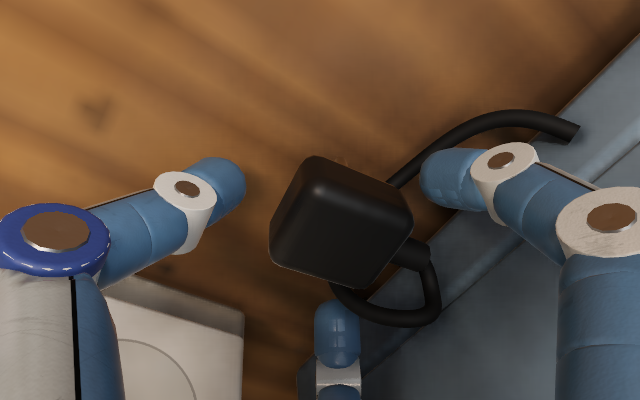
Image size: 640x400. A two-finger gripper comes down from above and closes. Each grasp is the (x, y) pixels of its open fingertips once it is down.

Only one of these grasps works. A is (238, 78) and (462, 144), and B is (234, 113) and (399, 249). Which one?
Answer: B

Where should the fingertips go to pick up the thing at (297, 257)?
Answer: [[219, 178], [419, 214]]

